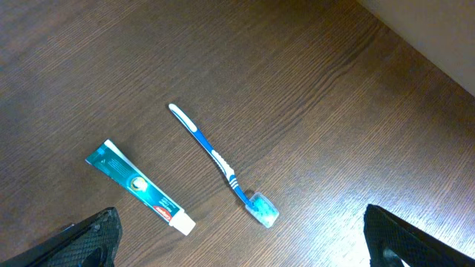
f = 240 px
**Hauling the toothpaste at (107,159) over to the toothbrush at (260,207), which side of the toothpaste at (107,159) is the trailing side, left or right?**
Left.

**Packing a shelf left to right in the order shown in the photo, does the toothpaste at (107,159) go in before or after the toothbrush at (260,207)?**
Before.

